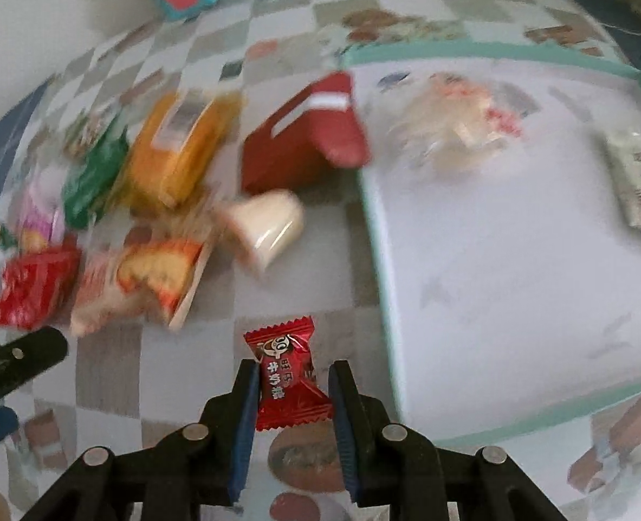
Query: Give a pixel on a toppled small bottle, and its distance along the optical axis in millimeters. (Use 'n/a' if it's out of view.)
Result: n/a
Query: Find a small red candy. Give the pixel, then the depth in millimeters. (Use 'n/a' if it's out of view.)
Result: <287, 377>, 112mm
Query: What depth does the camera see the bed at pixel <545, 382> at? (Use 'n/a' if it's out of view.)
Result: n/a
